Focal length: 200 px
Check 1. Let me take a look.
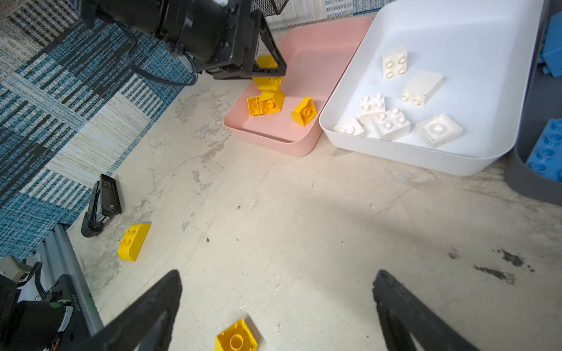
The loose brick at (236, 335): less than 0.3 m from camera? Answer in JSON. {"result": true}
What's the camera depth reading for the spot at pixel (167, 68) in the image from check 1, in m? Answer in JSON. {"result_m": 0.65}
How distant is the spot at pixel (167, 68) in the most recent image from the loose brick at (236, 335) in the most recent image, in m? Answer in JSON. {"result_m": 0.73}
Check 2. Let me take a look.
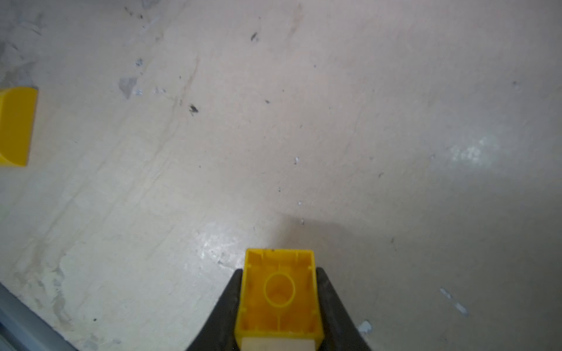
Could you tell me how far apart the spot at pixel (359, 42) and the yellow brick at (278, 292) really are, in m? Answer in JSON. {"result_m": 0.14}
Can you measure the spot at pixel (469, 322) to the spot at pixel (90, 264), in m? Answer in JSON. {"result_m": 0.24}
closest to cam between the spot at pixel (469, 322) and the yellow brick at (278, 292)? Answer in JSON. {"result": "yellow brick at (278, 292)"}
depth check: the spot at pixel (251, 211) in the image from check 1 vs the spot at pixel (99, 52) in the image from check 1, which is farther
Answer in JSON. {"result": "spot at pixel (99, 52) in the image from check 1"}
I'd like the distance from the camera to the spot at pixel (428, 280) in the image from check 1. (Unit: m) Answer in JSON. {"result_m": 0.18}
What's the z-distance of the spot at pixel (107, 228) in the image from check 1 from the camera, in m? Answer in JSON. {"result_m": 0.43}
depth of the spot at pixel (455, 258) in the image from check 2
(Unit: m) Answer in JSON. {"result_m": 0.11}
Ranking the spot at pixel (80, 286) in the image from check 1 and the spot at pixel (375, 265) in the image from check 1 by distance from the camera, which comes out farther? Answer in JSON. {"result": "spot at pixel (80, 286) in the image from check 1"}
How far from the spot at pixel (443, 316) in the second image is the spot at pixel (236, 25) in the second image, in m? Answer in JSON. {"result_m": 0.21}
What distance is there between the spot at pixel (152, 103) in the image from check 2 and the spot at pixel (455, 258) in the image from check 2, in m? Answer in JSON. {"result_m": 0.22}
